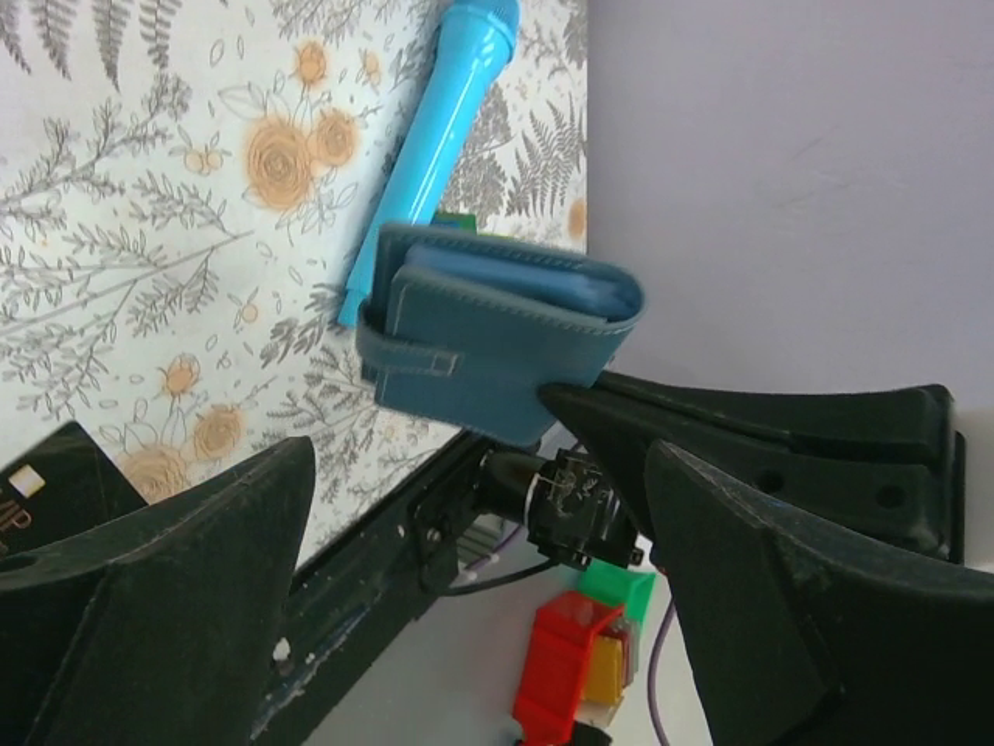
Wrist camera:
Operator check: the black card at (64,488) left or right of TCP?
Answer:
Left
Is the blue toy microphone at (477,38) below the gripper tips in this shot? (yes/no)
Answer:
No
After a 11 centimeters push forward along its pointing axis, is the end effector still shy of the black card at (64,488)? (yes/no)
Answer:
No
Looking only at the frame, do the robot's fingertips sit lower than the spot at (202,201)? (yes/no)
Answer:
Yes
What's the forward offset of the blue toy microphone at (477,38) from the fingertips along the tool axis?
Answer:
30.9 centimeters
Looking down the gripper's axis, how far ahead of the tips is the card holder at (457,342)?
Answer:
4.8 centimeters
